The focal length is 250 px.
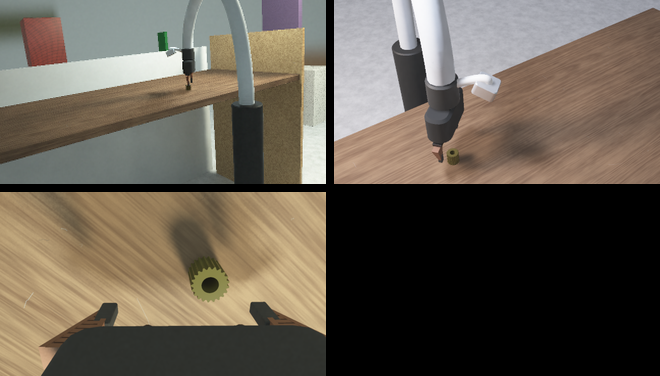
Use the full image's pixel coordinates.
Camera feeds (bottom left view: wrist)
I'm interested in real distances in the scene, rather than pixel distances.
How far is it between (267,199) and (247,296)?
6.5cm

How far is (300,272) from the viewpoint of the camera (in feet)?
0.540

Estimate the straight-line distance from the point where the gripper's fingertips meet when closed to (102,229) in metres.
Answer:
0.072

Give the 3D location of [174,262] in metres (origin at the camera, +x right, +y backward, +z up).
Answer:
(0.008, -0.164, 0.014)

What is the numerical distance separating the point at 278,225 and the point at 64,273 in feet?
0.471

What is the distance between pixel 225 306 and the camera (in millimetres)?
175

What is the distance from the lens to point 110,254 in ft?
0.532

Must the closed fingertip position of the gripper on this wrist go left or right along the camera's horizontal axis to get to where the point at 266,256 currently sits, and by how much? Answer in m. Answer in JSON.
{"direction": "right", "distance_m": 0.056}

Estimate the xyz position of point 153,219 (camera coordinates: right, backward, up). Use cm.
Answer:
(-0.6, -15.3, 4.0)

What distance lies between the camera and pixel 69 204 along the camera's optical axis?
0.495 ft

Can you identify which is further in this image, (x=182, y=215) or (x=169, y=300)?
(x=169, y=300)

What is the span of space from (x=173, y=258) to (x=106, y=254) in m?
0.044

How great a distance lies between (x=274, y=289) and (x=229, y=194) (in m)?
0.072

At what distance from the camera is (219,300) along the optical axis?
173 mm

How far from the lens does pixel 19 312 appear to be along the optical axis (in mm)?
180

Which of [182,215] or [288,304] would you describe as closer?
[182,215]

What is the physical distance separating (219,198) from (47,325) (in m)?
0.151

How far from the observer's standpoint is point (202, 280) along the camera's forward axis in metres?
0.143

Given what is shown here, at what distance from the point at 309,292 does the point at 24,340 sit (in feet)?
0.698

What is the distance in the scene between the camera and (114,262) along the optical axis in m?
0.164

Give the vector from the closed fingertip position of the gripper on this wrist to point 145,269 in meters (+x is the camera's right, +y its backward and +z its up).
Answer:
(-0.024, -0.022, 0.024)

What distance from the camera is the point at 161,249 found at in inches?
6.31

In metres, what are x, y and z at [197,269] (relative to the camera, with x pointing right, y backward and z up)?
(0.020, -0.144, 0.008)
